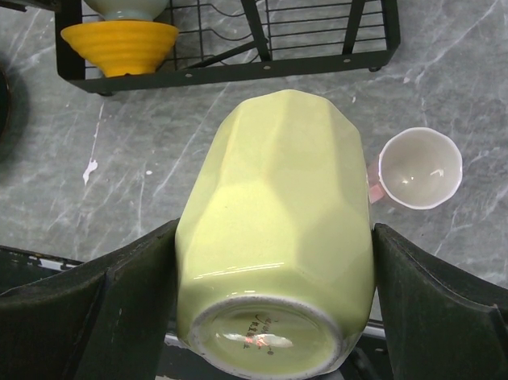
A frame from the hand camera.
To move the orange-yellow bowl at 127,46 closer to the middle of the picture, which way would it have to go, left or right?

Right.

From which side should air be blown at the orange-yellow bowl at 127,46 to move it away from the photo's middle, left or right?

Right.

